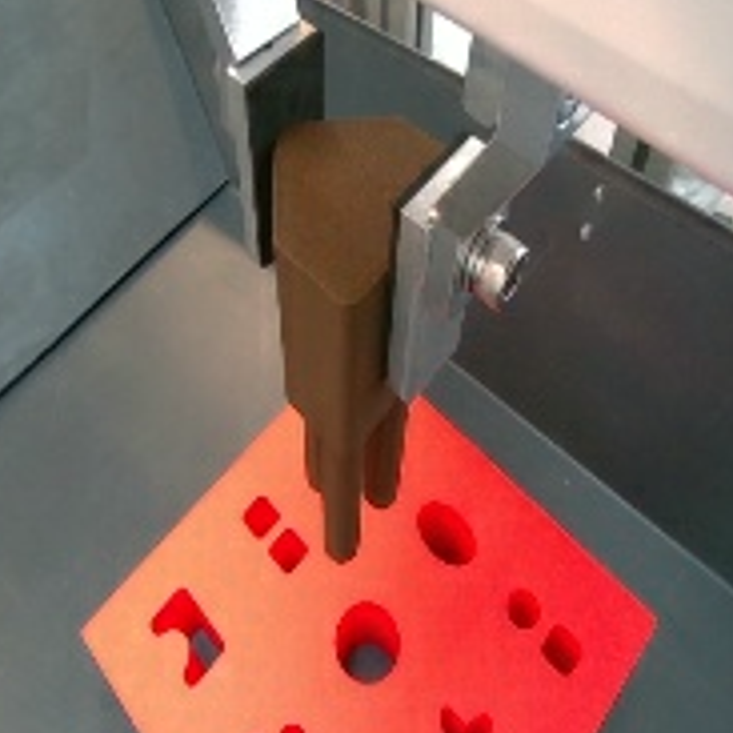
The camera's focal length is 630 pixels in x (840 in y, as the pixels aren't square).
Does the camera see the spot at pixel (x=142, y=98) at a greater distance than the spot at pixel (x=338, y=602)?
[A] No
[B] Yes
[B] Yes

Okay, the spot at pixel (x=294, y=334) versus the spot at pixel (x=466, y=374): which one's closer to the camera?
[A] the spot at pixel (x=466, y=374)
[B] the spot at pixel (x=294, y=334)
[B] the spot at pixel (x=294, y=334)

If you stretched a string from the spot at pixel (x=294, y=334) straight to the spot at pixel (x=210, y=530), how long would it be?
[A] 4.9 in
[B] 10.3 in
[B] 10.3 in

